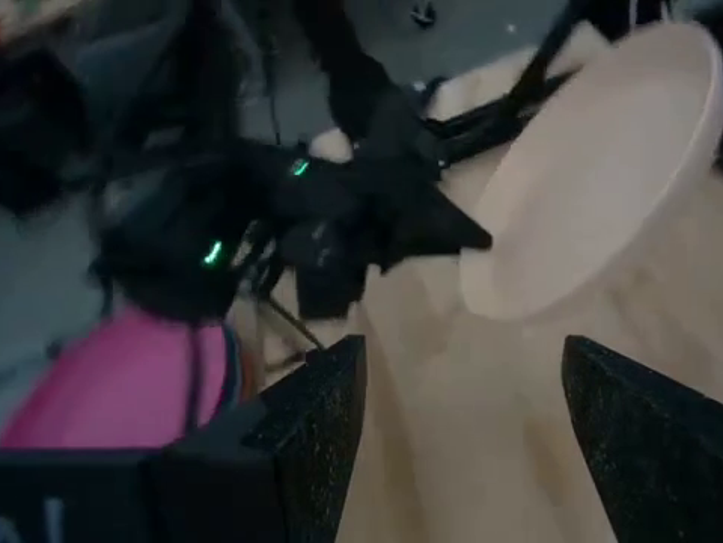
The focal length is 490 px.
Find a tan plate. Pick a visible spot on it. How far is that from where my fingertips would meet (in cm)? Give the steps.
Where the fingertips would meet: at (475, 361), depth ≈ 11.0 cm
Tan plate: at (606, 166), depth ≈ 29.1 cm
Forward = object depth - fingertip depth = 29.1 - 11.0 = 18.1 cm
Right of the fingertips ≈ 9.5 cm
Down from the fingertips ≈ -8.4 cm
Distance = √(forward² + right² + down²) = √(18.1² + 9.5² + (-8.4)²) = 22.1 cm
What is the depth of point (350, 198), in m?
0.305
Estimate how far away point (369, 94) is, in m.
0.560
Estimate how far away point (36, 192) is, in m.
2.363
